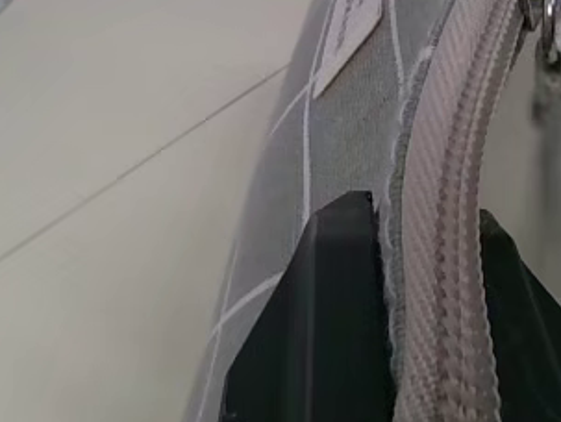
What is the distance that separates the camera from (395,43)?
0.114m

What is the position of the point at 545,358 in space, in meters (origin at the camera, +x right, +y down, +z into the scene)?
(0.023, 0.013, 0.063)

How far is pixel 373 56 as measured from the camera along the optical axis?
121 millimetres

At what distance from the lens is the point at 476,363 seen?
0.062 m

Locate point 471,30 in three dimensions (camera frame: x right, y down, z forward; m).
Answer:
(0.021, -0.020, 0.079)

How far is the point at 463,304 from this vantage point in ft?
0.213

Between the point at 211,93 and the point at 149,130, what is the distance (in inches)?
1.14

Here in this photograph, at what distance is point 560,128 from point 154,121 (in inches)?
6.44

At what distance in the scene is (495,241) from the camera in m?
0.072

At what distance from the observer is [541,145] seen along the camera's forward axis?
18.7cm

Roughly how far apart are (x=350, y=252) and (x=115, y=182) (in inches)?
8.10

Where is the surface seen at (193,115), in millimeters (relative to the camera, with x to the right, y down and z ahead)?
(-34, -37, 285)

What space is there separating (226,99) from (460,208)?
0.223 m

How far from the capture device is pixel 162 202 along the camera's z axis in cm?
24.6

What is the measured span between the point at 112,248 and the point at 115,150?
6.3 cm

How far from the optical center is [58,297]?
8.87 inches

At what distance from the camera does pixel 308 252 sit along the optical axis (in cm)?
7.4
